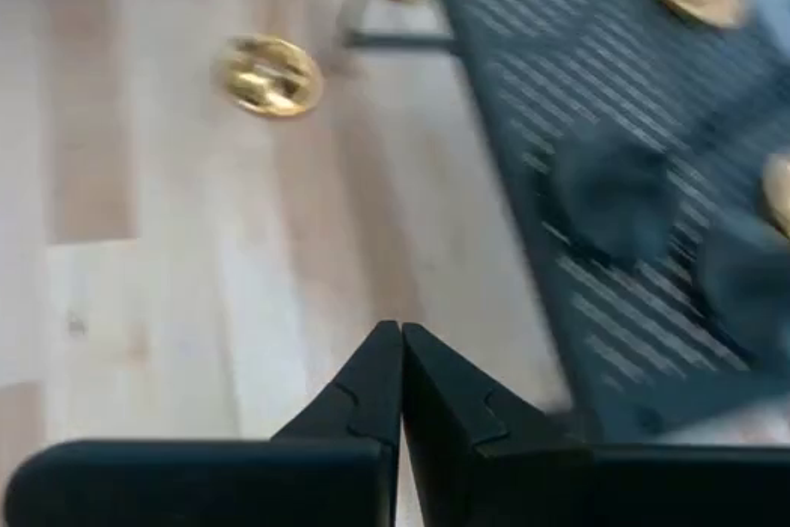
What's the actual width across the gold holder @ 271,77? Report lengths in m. 0.073 m
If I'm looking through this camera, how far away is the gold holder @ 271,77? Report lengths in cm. 34.3 cm
